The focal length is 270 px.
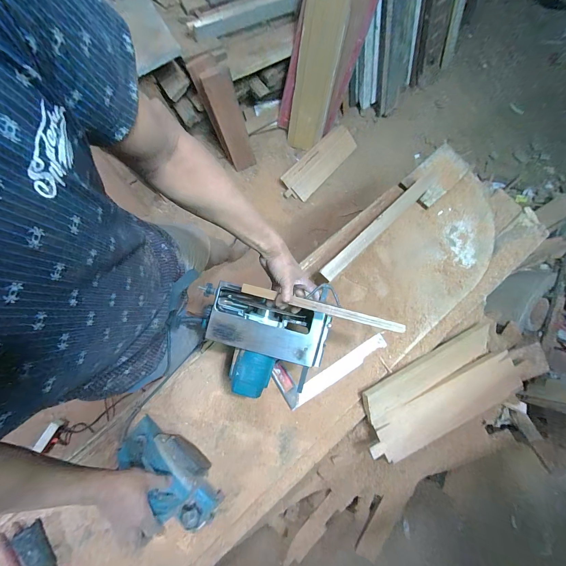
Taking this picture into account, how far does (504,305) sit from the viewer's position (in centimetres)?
119.7

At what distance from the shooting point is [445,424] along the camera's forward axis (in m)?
0.751

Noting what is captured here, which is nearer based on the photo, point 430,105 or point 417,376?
point 417,376

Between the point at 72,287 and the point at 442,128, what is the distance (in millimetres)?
2032

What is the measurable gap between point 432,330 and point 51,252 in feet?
2.698

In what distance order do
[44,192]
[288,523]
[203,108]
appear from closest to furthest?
[44,192] → [288,523] → [203,108]

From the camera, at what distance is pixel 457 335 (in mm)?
772

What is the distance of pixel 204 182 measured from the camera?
403mm

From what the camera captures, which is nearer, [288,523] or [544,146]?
[288,523]

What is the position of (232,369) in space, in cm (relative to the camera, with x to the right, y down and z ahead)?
(-11.0, 18.9, 59.3)

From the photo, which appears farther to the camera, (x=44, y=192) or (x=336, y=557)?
(x=336, y=557)

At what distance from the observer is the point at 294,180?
4.880ft

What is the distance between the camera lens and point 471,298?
2.517 feet

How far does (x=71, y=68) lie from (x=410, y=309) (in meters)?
0.793

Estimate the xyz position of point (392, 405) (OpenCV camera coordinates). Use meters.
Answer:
(0.294, 0.327, 0.724)

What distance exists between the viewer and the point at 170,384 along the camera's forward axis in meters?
0.715

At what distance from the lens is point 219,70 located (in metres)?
1.168

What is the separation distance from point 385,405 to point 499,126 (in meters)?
1.831

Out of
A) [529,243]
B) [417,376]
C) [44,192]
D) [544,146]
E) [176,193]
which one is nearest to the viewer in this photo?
[44,192]

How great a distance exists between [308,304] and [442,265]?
50.0cm

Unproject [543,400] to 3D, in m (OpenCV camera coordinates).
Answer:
(1.298, 0.584, 1.348)

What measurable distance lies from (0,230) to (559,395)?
197.9 cm

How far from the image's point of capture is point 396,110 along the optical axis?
60.99 inches
